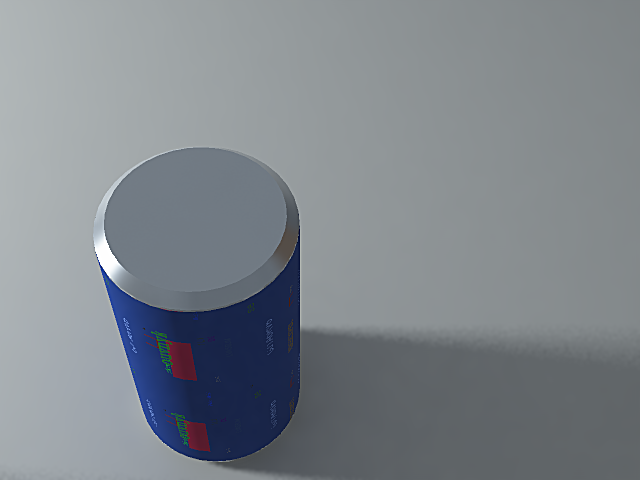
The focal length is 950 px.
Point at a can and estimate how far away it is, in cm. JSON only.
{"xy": [206, 297], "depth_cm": 28.6}
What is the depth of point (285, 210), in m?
0.304
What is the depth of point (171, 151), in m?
0.318
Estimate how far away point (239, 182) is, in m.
0.311
